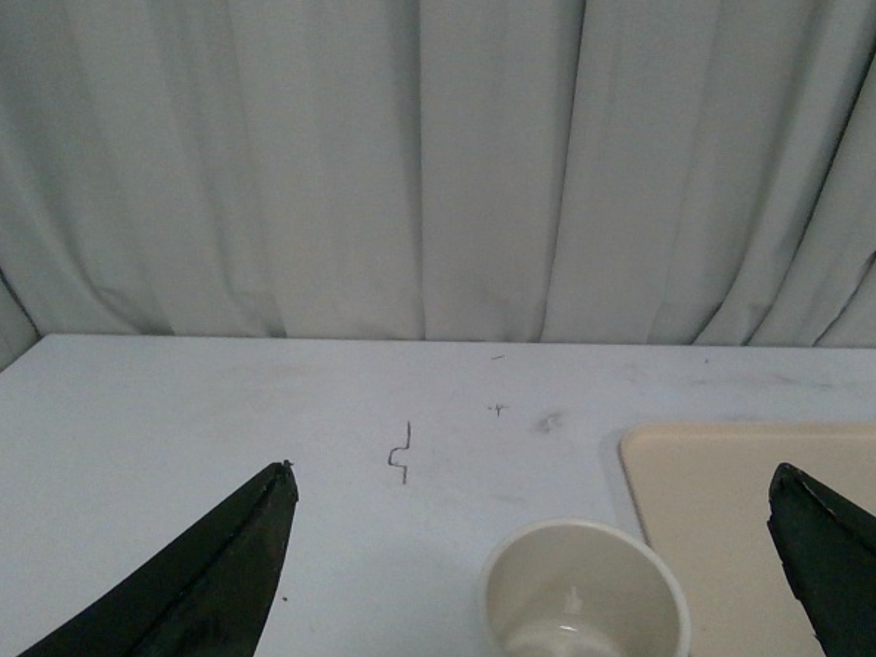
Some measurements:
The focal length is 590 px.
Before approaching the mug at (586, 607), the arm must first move 60 mm right and 234 mm down.
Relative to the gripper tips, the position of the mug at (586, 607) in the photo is lower.
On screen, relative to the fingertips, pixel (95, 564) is lower.
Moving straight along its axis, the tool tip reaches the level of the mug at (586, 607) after 135 mm.
